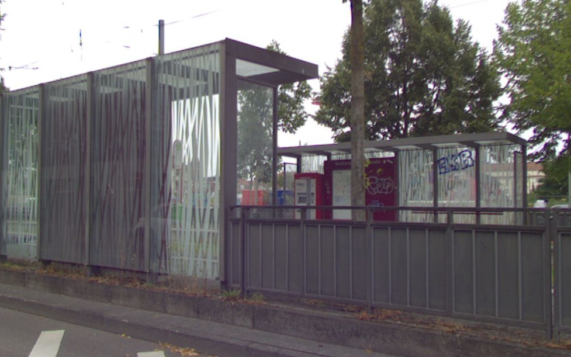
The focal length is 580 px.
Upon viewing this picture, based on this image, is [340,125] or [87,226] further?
[340,125]

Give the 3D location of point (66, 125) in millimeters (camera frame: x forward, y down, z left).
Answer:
(8004, -731, 3104)

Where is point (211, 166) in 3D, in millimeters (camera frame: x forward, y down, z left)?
(6334, -124, 820)

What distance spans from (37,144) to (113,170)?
166cm

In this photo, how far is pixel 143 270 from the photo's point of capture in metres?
7.02

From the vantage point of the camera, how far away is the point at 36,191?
8202 millimetres

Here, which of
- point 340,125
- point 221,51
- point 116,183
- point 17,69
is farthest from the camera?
point 340,125

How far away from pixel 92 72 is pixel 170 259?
270cm

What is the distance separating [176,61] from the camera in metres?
7.04

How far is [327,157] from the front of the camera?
19818 mm

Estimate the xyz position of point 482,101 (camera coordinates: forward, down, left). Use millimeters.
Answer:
(30068, -3657, -9595)

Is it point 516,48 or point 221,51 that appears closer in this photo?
point 221,51

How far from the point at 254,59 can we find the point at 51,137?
3.58 metres

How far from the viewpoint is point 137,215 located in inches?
283

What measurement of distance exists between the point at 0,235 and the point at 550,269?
25.7 ft

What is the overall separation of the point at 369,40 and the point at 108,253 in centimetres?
413

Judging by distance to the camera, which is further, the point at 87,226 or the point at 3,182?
the point at 3,182

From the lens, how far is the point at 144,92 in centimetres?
718

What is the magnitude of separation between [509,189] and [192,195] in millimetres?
12486

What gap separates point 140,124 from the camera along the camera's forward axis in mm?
7233

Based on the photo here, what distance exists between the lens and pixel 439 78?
2806 centimetres

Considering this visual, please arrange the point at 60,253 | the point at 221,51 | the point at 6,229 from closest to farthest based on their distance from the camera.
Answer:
the point at 221,51
the point at 60,253
the point at 6,229

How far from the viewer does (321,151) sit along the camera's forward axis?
1780 centimetres
